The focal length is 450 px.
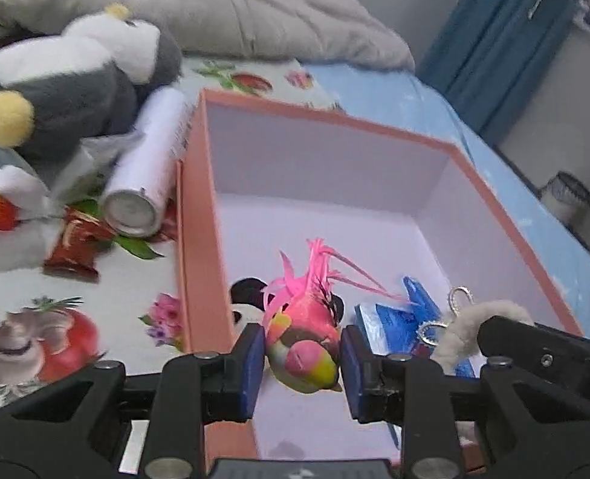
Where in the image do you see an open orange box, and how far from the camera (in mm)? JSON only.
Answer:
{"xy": [466, 219], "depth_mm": 483}

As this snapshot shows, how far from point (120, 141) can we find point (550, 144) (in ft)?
7.605

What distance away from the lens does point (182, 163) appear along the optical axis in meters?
0.443

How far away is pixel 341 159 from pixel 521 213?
1.392ft

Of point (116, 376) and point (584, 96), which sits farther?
point (584, 96)

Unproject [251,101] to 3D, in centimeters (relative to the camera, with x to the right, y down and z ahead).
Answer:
(-4.1, -12.9, 41.2)

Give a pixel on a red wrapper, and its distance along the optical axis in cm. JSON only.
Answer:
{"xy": [75, 250], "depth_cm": 34.3}

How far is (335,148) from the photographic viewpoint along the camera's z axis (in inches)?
18.61

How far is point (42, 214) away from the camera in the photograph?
1.190ft

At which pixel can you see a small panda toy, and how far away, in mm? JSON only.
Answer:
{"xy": [251, 290], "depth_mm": 332}

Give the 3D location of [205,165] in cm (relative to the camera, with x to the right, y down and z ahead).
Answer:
(-6.6, -5.4, 32.5)

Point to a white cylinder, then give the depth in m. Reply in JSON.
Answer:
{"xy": [151, 166], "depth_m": 0.396}

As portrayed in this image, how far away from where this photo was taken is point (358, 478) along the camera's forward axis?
0.057 m

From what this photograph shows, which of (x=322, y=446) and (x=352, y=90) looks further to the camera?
(x=352, y=90)

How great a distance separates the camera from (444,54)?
2.319 m

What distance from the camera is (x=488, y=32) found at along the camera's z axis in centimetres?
209.0

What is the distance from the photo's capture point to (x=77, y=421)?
0.223 feet

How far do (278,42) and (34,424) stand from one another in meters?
0.791

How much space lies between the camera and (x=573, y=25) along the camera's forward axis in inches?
71.42

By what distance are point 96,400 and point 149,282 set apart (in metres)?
0.310

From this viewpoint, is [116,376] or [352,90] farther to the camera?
[352,90]

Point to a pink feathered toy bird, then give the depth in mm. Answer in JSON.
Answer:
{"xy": [305, 335], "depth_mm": 149}
